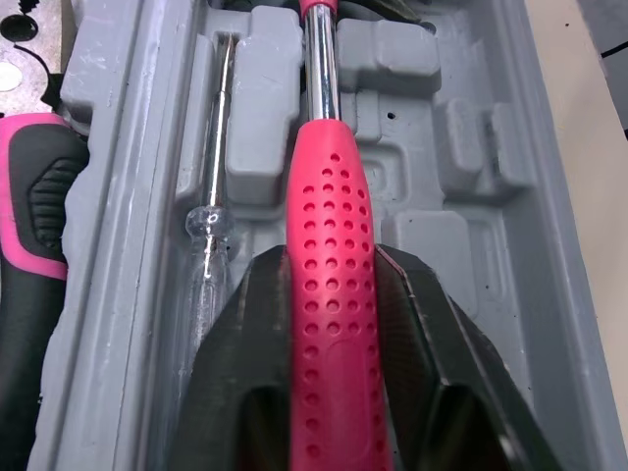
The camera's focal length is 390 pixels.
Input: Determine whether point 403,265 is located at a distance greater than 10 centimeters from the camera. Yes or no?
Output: no
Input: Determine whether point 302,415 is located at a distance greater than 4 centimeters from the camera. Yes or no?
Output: yes
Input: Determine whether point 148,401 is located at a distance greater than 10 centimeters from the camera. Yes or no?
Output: no
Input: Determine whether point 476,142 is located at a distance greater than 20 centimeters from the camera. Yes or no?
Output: no
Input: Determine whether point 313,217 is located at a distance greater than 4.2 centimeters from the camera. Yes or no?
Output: yes
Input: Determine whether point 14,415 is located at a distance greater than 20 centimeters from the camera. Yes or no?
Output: no
